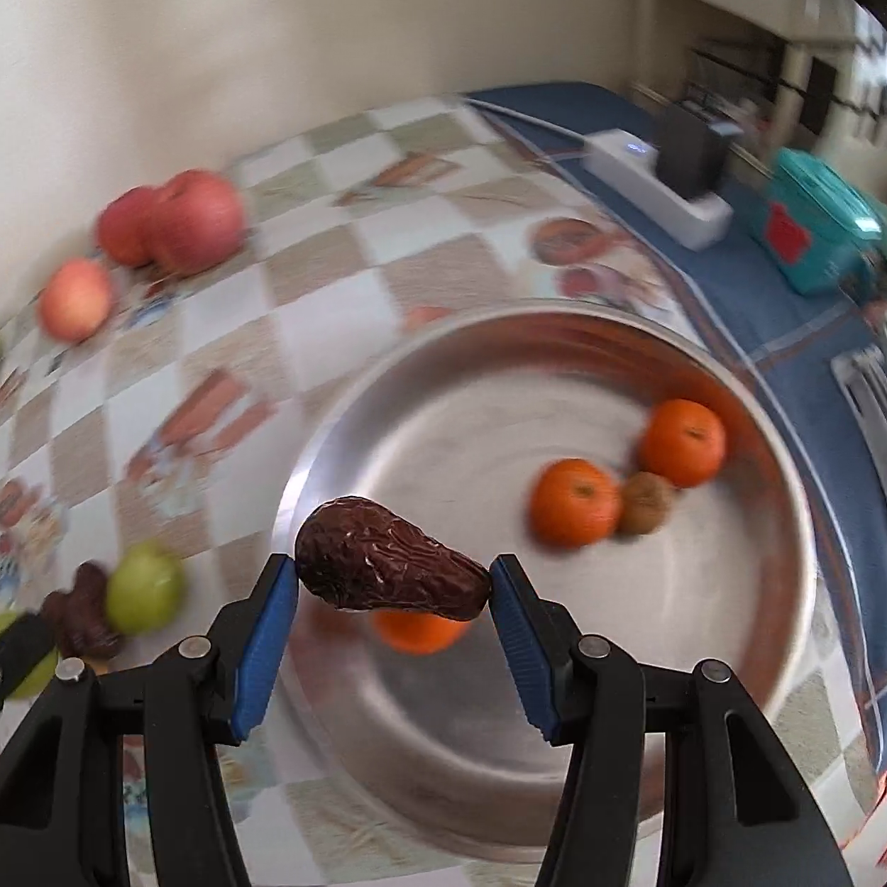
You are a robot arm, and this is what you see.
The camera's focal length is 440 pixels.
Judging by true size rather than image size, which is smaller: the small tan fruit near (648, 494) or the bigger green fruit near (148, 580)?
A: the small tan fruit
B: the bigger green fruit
A
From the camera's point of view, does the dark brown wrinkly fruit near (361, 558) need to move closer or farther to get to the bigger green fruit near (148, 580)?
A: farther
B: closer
A
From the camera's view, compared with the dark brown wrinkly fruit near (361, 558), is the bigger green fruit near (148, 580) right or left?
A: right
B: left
B
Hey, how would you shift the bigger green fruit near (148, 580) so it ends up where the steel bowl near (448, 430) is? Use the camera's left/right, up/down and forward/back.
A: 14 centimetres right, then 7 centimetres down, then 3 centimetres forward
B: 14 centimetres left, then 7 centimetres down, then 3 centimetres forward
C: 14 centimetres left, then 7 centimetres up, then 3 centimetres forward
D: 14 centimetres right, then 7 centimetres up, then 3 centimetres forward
D
